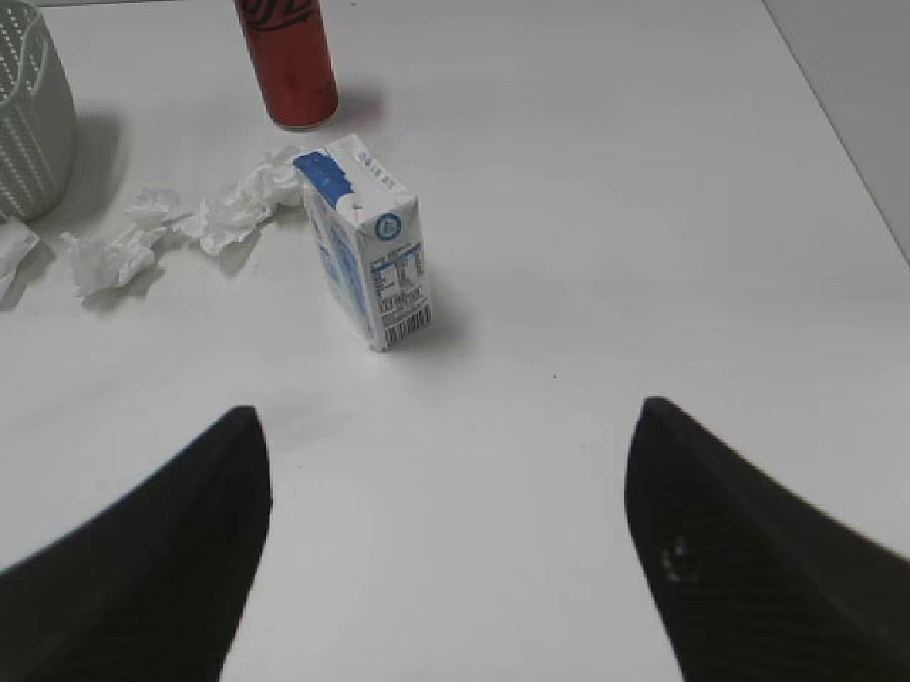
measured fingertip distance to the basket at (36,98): 429 mm
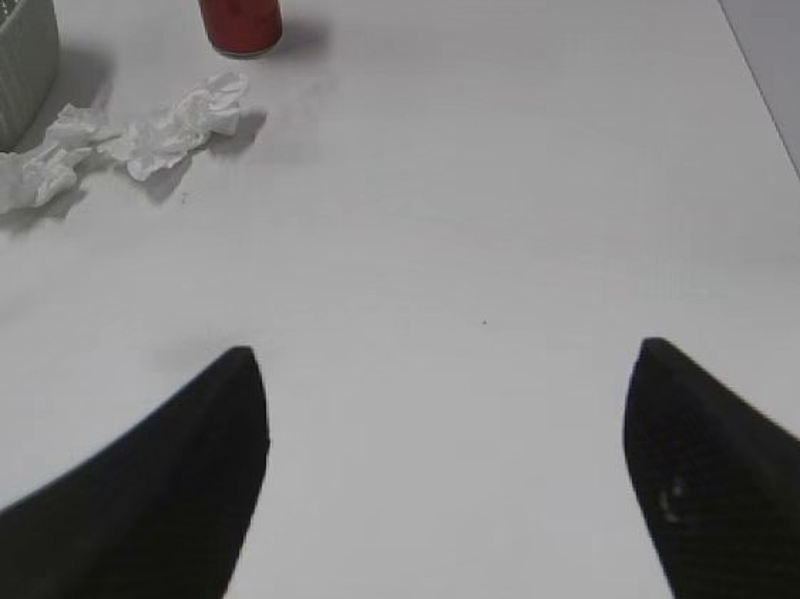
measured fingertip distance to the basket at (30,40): 449 mm
